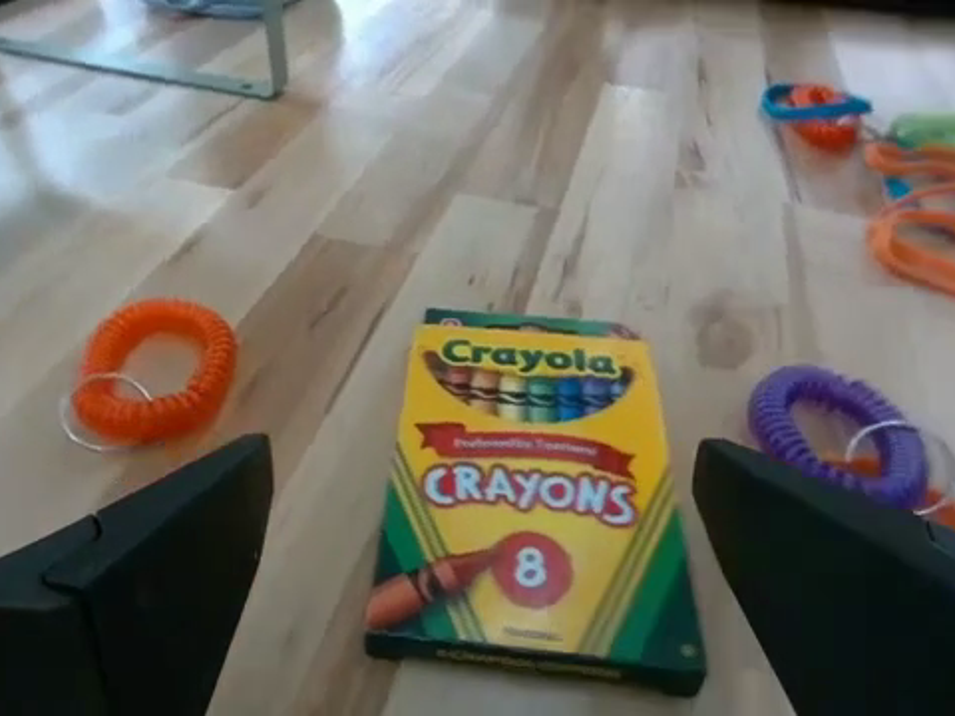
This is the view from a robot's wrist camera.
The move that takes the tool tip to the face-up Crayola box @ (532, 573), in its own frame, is 1 cm to the right, 4 cm down and 2 cm forward.
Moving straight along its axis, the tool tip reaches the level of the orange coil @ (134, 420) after 6 cm.
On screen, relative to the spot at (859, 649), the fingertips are higher.
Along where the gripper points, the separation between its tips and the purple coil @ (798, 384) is 8 cm.
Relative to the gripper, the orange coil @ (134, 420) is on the left.
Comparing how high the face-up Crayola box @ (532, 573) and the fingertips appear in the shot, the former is lower.
